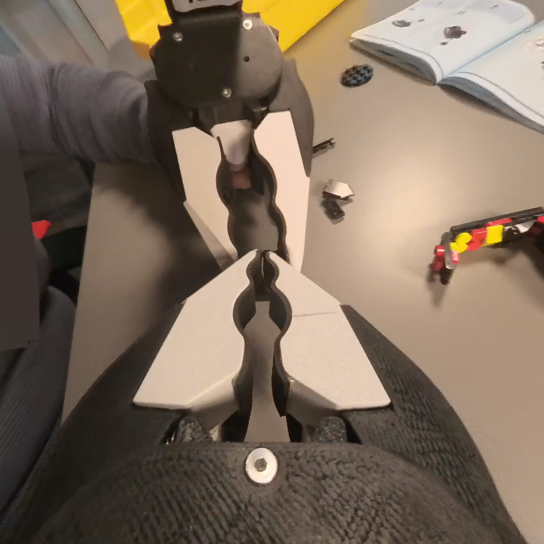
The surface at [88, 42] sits 2014 mm from the camera.
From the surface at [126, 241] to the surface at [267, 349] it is 185 mm.
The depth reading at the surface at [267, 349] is 178 mm.
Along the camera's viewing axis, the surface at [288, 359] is 75 mm out.
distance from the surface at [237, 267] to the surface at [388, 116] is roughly 230 mm
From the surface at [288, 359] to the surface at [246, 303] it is 33 mm.
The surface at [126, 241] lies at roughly 264 mm from the camera.
